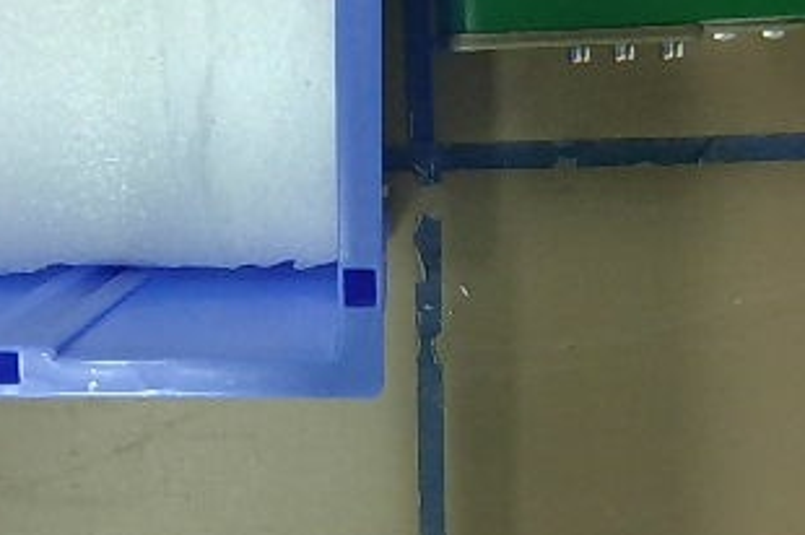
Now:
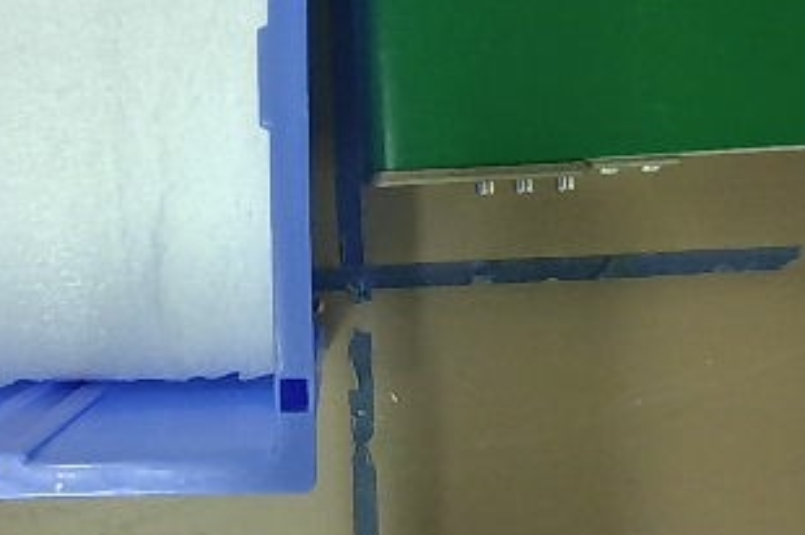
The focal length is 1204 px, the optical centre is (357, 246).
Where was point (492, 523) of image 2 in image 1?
[569, 429]
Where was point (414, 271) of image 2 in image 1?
[491, 150]
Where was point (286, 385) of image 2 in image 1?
[351, 276]
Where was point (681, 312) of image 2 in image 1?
[791, 202]
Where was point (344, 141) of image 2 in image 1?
[414, 2]
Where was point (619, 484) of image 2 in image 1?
[712, 390]
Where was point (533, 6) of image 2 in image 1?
out of view
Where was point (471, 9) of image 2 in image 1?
out of view
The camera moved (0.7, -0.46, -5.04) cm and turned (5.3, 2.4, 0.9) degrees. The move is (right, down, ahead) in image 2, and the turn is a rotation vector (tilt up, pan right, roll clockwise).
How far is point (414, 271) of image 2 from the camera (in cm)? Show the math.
In image 1: (491, 150)
Lens distortion: small
With the camera's turn undone = (491, 150) rotated by (-5.3, -2.4, -0.9) degrees = (439, 260)
Shift in x = 439 - 414 = 25 px
Pixels from centre = 439 - 357 = 82 px
Depth = (focal length * move right - pixels from centre * move ahead) / shift = (1204 * 0.7 - 82 * (-5.04)) / 25 = (842.8 - (-413.28)) / 25 = 1256.08 / 25 = 50.2 cm
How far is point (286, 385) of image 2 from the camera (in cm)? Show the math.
In image 1: (351, 276)
Lens distortion: small
With the camera's turn undone = (351, 276) rotated by (-5.3, -2.4, -0.9) degrees = (302, 389)
Shift in x = 302 - 286 = 16 px
Pixels from centre = 302 - 357 = -55 px
Depth = (focal length * move right - pixels from centre * move ahead) / shift = (1204 * 0.7 - (-55) * (-5.04)) / 16 = (842.8 - 277.2) / 16 = 565.6 / 16 = 35.4 cm
